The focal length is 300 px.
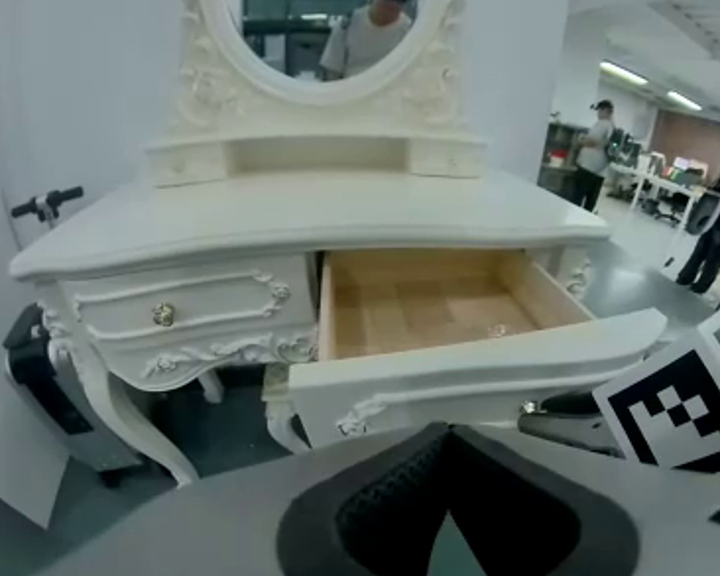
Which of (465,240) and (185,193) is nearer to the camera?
(465,240)

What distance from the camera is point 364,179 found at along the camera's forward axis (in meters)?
0.565

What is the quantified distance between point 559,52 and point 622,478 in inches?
39.47

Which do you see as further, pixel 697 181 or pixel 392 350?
pixel 697 181

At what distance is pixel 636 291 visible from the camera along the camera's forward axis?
5.755 ft

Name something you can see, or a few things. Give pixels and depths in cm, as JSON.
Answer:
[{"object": "drawer", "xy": [441, 307], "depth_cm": 43.9}]

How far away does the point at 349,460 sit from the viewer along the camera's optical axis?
83 millimetres

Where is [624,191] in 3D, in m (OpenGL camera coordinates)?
(4.730, 1.802, -3.881)

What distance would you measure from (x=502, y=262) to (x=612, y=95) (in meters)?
5.493

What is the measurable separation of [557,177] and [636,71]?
257.7 cm

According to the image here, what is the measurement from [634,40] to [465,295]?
500.8 centimetres

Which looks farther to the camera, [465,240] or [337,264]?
[337,264]

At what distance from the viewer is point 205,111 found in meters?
0.591

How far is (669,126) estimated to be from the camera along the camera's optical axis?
300.9 centimetres

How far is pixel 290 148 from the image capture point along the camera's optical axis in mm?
634

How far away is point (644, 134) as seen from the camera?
3350mm

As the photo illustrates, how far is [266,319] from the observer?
43.5 cm

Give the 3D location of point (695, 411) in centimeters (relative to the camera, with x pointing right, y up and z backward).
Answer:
(12.5, -5.2, -6.4)
